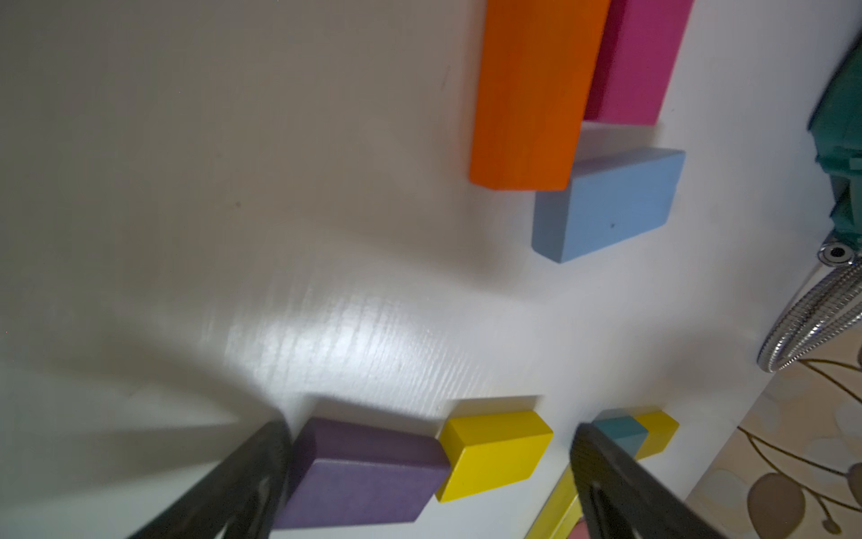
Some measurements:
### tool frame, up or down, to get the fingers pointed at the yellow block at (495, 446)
down

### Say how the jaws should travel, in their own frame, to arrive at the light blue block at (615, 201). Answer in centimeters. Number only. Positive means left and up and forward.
(-6.5, 6.0, 4.2)

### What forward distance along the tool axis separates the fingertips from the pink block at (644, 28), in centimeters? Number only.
4.1

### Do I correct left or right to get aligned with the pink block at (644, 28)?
right

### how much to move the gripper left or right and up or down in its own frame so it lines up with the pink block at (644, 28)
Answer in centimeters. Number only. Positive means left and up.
(-6.0, 10.6)

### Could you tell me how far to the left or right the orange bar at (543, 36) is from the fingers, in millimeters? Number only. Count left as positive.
-27

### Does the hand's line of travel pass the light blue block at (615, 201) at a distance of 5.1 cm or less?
no

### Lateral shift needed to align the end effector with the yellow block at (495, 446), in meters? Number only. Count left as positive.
-0.028

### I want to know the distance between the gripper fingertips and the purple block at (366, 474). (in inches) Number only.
1.0

